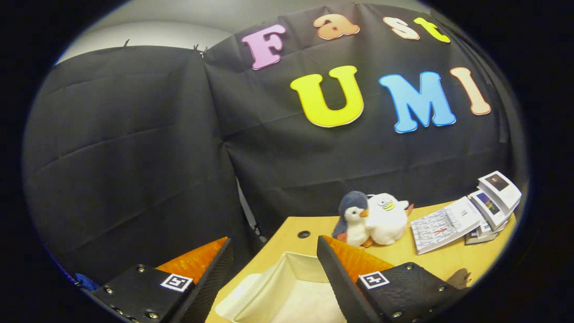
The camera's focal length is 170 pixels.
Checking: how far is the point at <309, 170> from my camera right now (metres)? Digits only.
0.749
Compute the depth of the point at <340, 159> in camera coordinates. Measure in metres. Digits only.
0.697
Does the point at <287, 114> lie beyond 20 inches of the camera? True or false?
True
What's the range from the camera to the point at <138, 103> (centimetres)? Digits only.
43.0
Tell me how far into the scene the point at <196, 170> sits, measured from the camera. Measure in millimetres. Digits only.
663
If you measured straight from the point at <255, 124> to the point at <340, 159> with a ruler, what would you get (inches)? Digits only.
16.2
